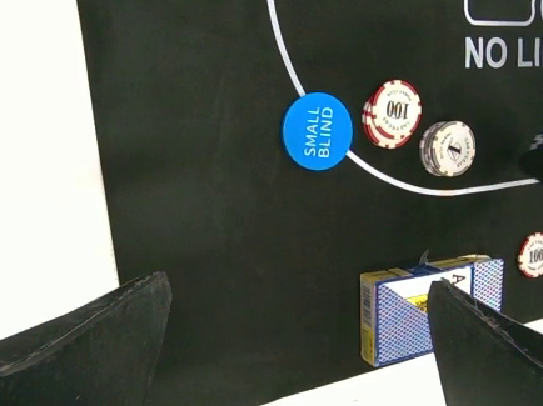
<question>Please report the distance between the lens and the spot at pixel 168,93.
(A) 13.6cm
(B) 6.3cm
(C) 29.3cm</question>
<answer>(C)</answer>
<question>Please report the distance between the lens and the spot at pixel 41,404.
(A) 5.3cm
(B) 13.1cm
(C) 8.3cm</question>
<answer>(C)</answer>
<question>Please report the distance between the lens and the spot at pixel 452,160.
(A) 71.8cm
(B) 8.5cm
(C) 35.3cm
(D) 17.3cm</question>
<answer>(C)</answer>
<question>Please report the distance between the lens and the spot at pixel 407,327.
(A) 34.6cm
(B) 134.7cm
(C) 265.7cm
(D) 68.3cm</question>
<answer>(A)</answer>
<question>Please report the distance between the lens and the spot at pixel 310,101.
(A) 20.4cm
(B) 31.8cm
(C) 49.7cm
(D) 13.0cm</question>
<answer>(B)</answer>
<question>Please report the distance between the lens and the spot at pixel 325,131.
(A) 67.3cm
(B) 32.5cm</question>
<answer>(B)</answer>
